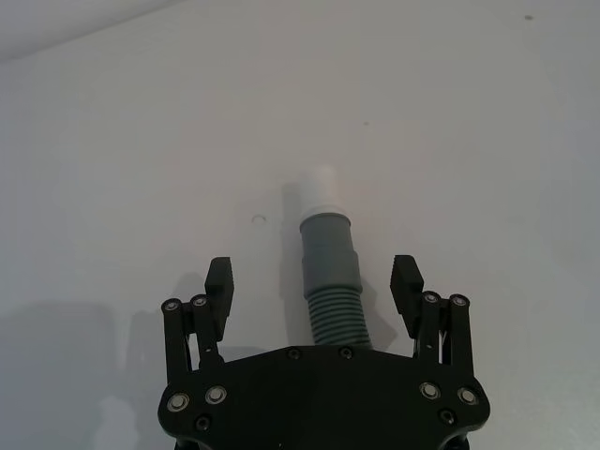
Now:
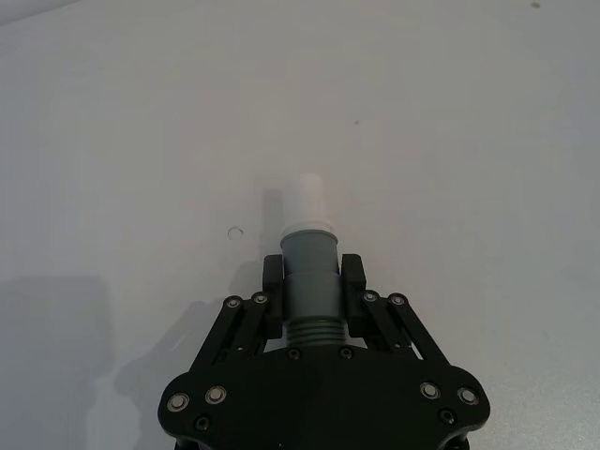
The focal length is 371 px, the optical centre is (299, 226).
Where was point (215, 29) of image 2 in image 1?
[236, 46]
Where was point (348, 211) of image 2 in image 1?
[358, 200]
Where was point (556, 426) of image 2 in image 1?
[551, 383]
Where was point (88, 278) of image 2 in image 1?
[130, 261]
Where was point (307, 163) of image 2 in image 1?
[321, 159]
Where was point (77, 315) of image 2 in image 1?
[121, 292]
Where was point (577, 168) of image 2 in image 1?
[566, 158]
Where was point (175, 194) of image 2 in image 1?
[204, 188]
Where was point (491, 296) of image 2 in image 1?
[490, 272]
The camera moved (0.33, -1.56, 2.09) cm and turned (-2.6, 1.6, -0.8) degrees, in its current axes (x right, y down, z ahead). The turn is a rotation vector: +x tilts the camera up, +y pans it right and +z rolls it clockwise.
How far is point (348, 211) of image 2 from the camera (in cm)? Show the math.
Match in image 1: (358, 200)
Lens distortion: small
Corrected for the turn = (358, 200) rotated by (2.6, -1.6, 0.8) degrees = (348, 184)
Parallax in y = 184 - 211 = -27 px
Pixels from centre = 184 - 226 = -42 px
Depth = (focal length · move down - pixels from centre · move ahead) / parallax = (371 · (-1.56) - (-42) · 2.09) / (-27) = (-578.76 - (-87.78)) / (-27) = -490.98 / (-27) = 18.2 cm
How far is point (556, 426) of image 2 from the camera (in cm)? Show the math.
Match in image 1: (551, 383)
Lens distortion: small
Corrected for the turn = (551, 383) rotated by (2.6, -1.6, 0.8) degrees = (530, 364)
Parallax in y = 364 - 426 = -62 px
Pixels from centre = 364 - 226 = 138 px
Depth = (focal length · move down - pixels from centre · move ahead) / parallax = (371 · (-1.56) - 138 · 2.09) / (-62) = (-578.76 - 288.42) / (-62) = -867.18 / (-62) = 14.0 cm
